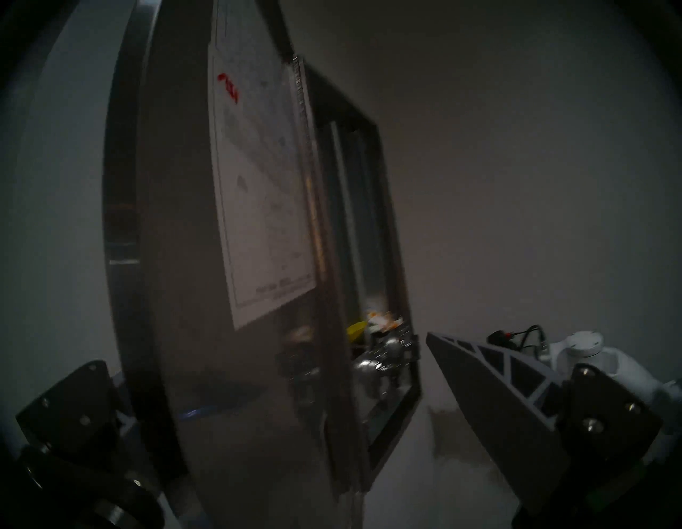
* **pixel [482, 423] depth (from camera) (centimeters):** 7
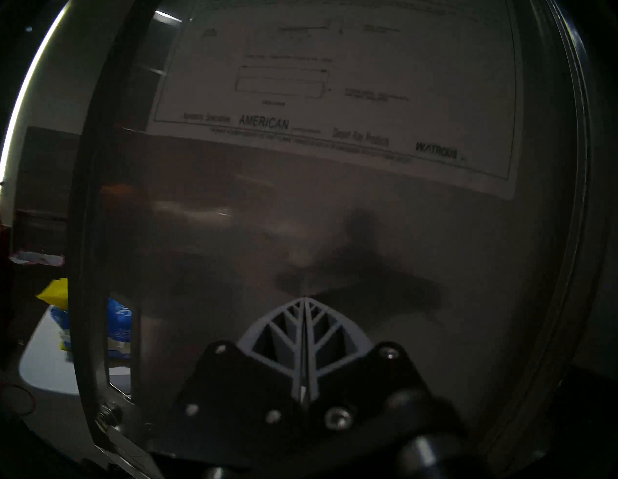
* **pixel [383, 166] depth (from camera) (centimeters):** 13
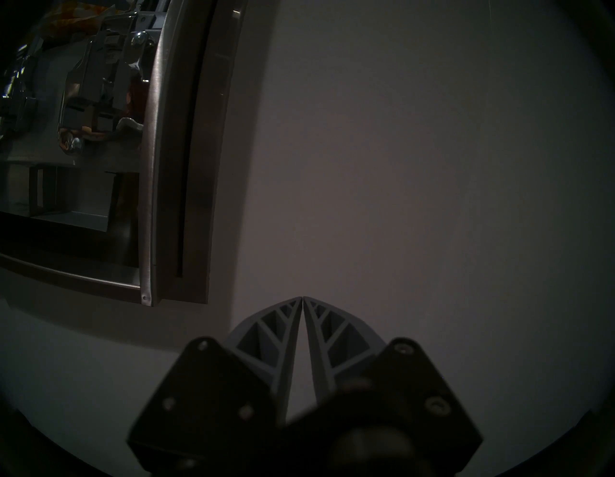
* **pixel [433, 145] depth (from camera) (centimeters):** 22
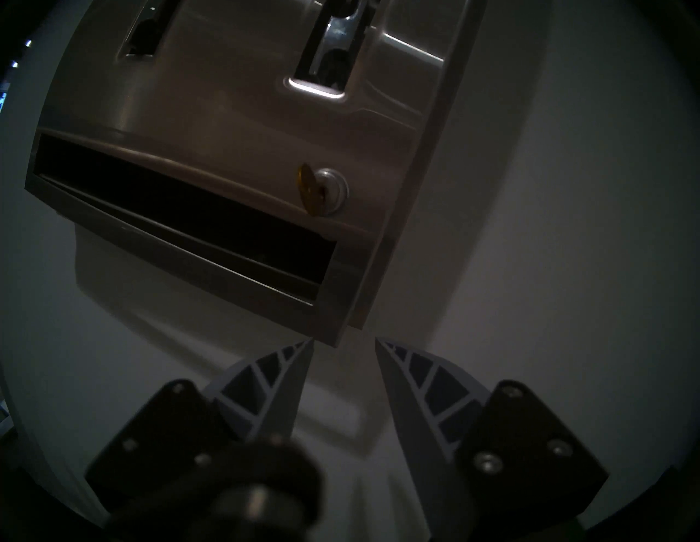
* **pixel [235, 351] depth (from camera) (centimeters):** 23
